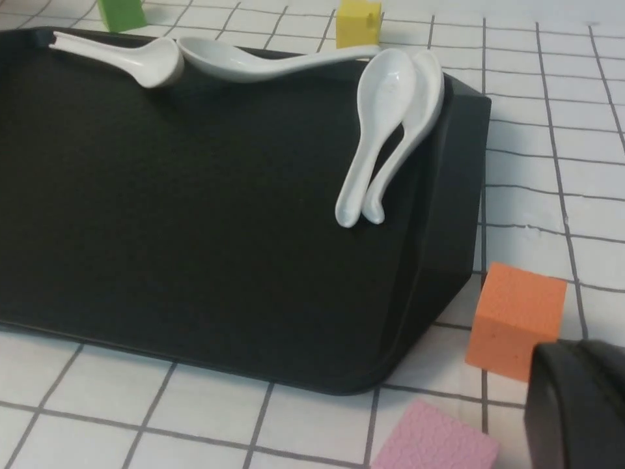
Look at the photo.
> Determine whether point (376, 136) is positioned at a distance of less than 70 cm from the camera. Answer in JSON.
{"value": true}
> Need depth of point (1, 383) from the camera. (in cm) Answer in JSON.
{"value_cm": 28.5}
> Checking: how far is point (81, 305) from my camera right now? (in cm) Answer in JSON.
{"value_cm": 31.5}
